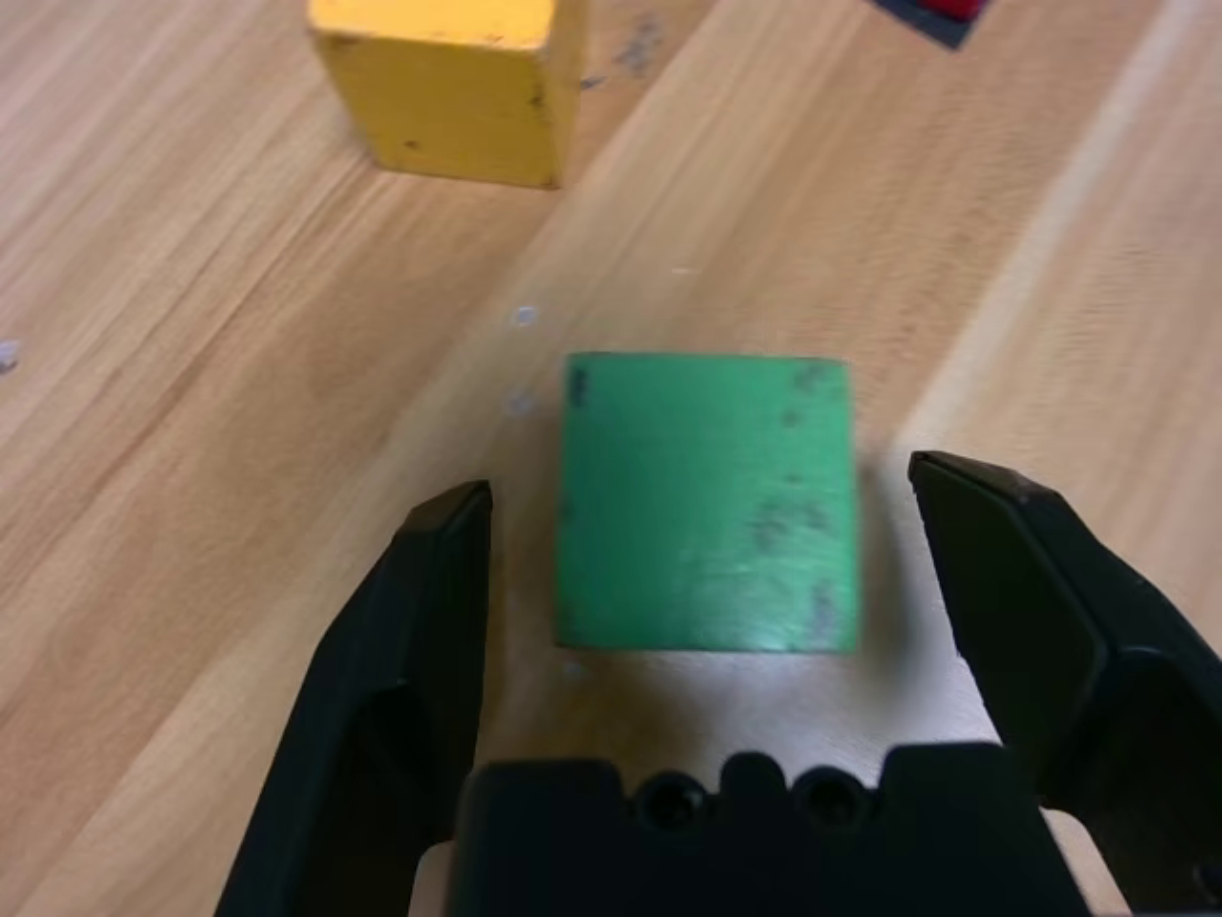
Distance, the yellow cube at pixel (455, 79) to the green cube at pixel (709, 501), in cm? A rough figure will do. roughly 8 cm
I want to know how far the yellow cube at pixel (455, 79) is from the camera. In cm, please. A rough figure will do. roughly 12 cm
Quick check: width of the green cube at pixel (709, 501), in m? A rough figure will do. roughly 0.04 m
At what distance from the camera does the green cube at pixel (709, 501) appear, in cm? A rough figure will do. roughly 11 cm
